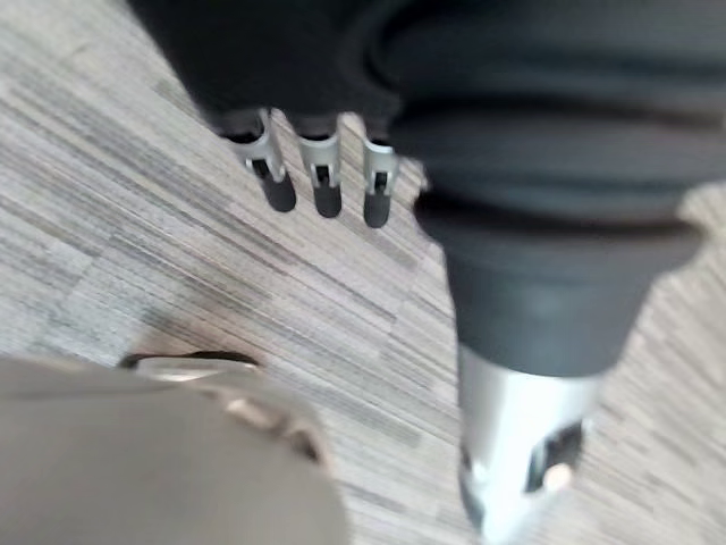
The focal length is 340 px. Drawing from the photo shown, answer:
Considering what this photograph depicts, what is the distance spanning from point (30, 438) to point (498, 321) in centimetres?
18.6

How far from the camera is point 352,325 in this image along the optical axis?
0.633 meters

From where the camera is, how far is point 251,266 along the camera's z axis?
0.571m

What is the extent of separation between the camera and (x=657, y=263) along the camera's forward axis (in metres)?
0.064

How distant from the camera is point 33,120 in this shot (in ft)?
1.542

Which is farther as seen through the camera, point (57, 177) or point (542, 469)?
point (57, 177)

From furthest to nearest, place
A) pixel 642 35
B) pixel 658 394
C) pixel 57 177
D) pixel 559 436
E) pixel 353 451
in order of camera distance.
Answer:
pixel 658 394, pixel 353 451, pixel 57 177, pixel 559 436, pixel 642 35

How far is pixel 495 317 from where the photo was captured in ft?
0.197

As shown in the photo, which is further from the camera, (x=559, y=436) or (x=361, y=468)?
(x=361, y=468)

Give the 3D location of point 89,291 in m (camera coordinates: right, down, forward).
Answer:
(-0.394, 0.011, 0.479)

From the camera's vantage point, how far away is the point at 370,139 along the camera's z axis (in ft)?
0.425

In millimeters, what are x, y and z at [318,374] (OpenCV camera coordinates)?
(-93, 159, 600)

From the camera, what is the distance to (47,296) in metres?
0.459

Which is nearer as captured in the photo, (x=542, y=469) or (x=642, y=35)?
(x=642, y=35)

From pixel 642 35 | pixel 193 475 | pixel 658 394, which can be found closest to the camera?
pixel 642 35

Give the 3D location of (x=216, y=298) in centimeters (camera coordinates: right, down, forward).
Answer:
(-24.7, 2.3, 54.4)

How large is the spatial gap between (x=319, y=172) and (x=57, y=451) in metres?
0.158

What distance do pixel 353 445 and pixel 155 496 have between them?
20.05 inches

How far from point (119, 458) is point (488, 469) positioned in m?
0.159

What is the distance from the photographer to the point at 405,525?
2.097 ft

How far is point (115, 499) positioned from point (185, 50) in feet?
0.534

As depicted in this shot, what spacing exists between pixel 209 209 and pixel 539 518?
1.900 feet

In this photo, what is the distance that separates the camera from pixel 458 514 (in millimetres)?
688
